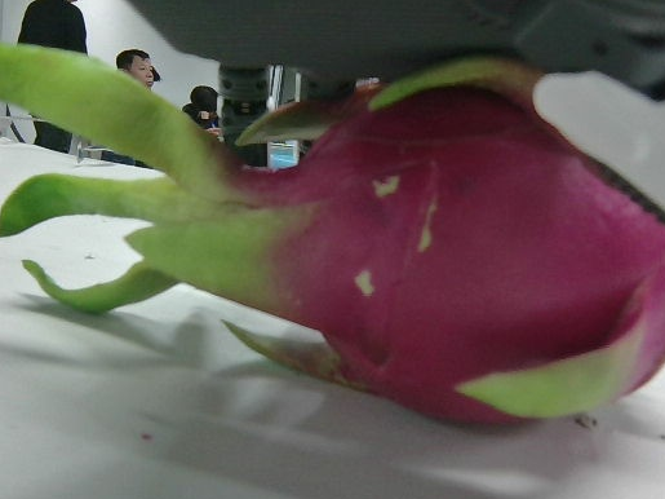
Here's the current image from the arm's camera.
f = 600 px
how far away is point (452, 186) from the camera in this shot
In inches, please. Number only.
4.8

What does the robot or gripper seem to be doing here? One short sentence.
It seems to be reaching for or grasping a dragon fruit.

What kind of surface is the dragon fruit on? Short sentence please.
It's lying on a plain white surface, like a tabletop.

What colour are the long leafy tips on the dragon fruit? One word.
Green

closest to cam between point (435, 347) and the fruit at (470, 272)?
fruit at (470, 272)

